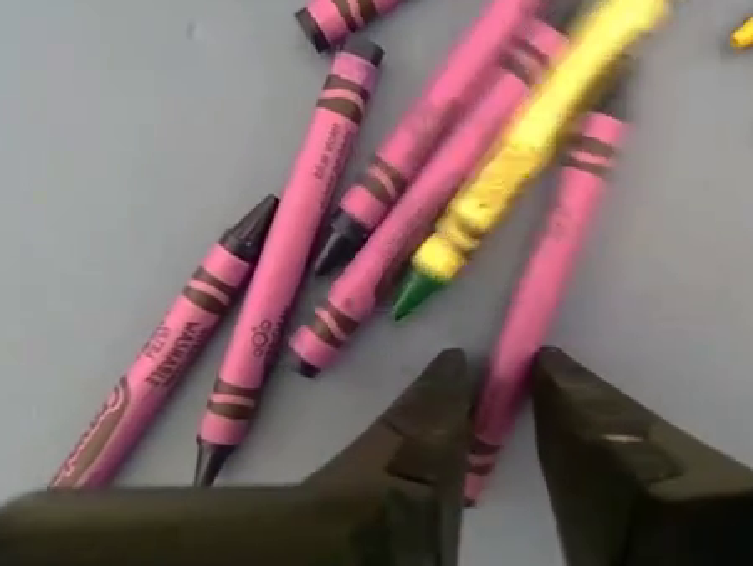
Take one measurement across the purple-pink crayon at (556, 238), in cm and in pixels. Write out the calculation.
Actual size: about 8.1 cm
Edges: (467, 469), (618, 81)
Size in pixels = sqrt((618 - 467)^2 + (469 - 81)^2) = 416 px
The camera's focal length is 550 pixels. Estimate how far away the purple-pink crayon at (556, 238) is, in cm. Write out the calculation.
Distance from the camera = focal length * actual size / size in pixels = 550 * 8.1 / 416 = 10.7 cm
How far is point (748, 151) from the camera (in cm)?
10.9
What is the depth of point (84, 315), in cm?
10.7
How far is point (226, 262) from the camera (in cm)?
10.2
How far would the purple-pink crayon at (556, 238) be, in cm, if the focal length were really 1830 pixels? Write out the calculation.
Distance from the camera = focal length * actual size / size in pixels = 1830 * 8.1 / 416 = 35.6 cm
